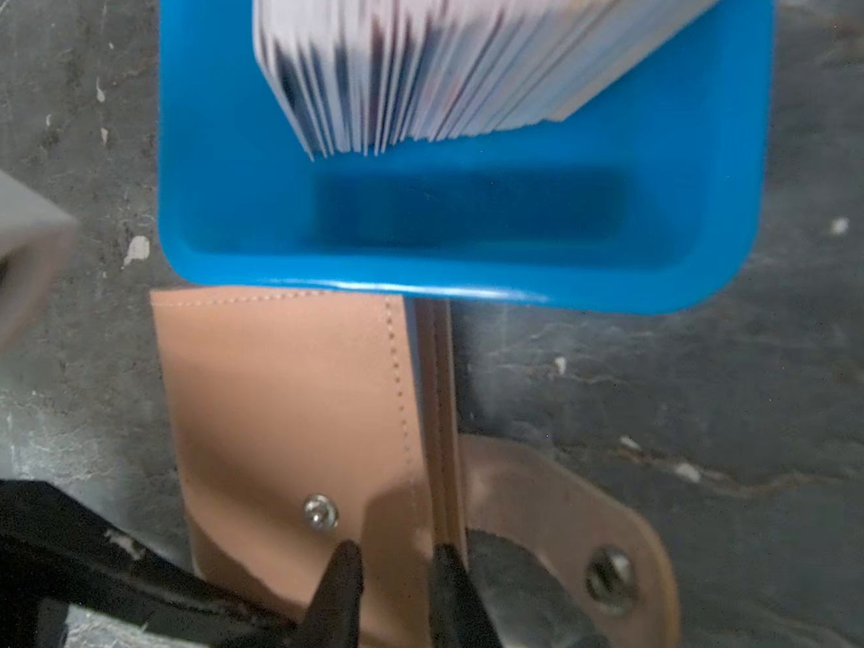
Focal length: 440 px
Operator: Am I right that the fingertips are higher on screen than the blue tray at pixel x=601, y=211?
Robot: No.
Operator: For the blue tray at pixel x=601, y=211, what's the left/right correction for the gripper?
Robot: I'd say 4.2 cm right.
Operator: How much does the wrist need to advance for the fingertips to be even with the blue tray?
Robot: 3.1 cm forward.
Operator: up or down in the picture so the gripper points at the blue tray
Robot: I'd say up.
